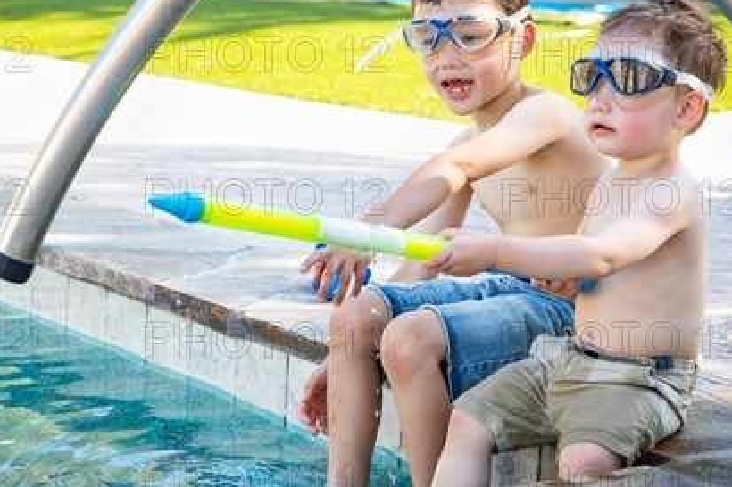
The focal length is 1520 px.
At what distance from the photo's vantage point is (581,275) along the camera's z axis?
2.84 meters

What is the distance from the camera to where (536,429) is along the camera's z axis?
308 cm

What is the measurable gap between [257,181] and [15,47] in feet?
28.0

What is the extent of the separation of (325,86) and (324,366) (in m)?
8.70

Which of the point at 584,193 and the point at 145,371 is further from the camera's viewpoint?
the point at 145,371

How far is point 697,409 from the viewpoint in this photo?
11.0 ft

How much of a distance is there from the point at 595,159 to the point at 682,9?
1.59 ft

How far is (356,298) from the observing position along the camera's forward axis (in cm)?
324

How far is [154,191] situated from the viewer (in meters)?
6.79

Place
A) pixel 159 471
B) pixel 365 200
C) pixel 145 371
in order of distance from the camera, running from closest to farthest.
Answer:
pixel 159 471
pixel 145 371
pixel 365 200

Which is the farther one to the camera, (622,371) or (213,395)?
(213,395)

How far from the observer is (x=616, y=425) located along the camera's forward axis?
2920 mm

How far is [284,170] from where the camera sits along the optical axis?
7.52 meters

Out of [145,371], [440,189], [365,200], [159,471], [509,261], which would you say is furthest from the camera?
[365,200]

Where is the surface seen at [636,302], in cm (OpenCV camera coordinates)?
(54, 12, 303)

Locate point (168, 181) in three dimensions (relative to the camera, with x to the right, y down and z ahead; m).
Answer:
(-0.91, -0.29, 6.95)

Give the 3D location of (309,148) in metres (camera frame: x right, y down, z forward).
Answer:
(-0.31, -0.53, 8.41)

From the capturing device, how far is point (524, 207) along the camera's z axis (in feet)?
11.5

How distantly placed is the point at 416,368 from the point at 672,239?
58 cm

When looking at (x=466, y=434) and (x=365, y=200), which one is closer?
(x=466, y=434)

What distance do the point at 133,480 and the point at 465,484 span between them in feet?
3.52

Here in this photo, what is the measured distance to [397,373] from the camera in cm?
316

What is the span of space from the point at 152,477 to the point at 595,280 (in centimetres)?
133
